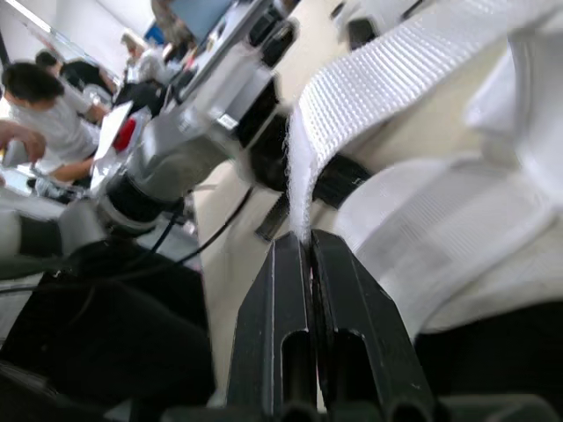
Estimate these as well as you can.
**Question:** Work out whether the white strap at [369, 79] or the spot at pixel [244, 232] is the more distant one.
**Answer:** spot at pixel [244, 232]

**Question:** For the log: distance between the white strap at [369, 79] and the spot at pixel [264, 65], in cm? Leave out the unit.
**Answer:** 11.0

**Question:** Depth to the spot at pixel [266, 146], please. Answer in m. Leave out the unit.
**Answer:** 0.220

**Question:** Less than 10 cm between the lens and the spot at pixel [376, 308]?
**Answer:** yes

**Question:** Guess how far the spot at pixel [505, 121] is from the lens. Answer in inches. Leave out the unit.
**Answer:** 5.5

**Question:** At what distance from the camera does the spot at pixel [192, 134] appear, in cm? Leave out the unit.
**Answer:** 24.6

